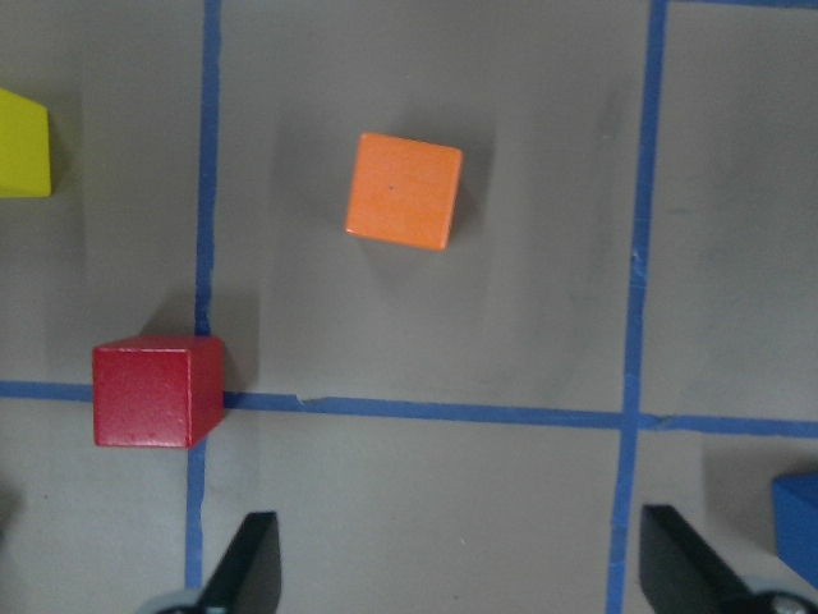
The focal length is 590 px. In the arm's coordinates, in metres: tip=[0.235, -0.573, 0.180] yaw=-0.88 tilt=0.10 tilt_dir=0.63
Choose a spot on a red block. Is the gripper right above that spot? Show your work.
Red block: at (157, 384)
Spot straight below the gripper: (432, 404)
Gap right in the picture ≈ -0.134 m
Gap up in the picture ≈ 0.022 m
Picture right, in the arm's axes = (cos(yaw), sin(yaw)) = (cos(-0.88), sin(-0.88)) = (0.637, -0.771)
Picture up, in the arm's axes = (-sin(yaw), cos(yaw)) = (0.771, 0.637)
Move = gap right × picture right + gap up × picture up = -0.134 × (0.637, -0.771) + 0.022 × (0.771, 0.637) = (-0.068, 0.117) m
Goal = tip + move = (0.235, -0.573) + (-0.068, 0.117) = (0.167, -0.456) m
Length of the move = √((-0.068)² + 0.117²) = 0.135 m
Lined up (within 0.02 m)? 0.135 ≥ 0.02, so no
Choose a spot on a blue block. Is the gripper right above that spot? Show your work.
Blue block: at (794, 491)
Spot straight below the gripper: (432, 404)
Gap right in the picture ≈ 0.197 m
Gap up in the picture ≈ -0.050 m
Picture right, in the arm's axes = (cos(yaw), sin(yaw)) = (cos(-0.88), sin(-0.88)) = (0.637, -0.771)
Picture up, in the arm's axes = (-sin(yaw), cos(yaw)) = (0.771, 0.637)
Move = gap right × picture right + gap up × picture up = 0.197 × (0.637, -0.771) + (-0.050) × (0.771, 0.637) = (0.087, -0.184) m
Goal = tip + move = (0.235, -0.573) + (0.087, -0.184) = (0.322, -0.757) m
Length of the move = √(0.087² + (-0.184)²) = 0.204 m
Lined up (within 0.02 m)? 0.204 ≥ 0.02, so no
